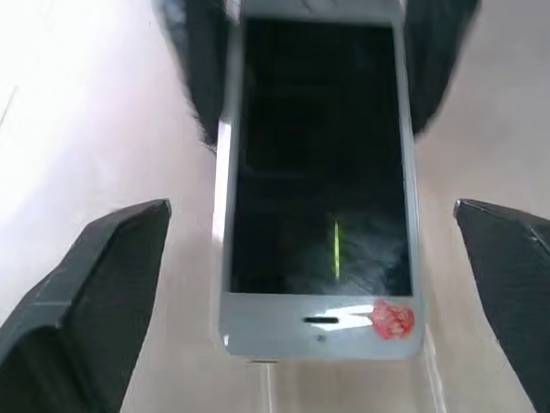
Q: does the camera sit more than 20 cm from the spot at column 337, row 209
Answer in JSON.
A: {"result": false}
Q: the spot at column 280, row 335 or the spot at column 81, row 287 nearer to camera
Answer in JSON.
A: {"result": "spot at column 81, row 287"}
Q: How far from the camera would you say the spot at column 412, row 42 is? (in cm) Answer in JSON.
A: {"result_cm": 12.7}
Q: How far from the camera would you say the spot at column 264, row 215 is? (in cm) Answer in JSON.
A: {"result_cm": 11.5}
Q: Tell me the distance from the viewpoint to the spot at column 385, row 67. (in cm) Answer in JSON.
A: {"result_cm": 13.0}
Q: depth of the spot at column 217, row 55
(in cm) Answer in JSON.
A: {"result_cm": 12.1}
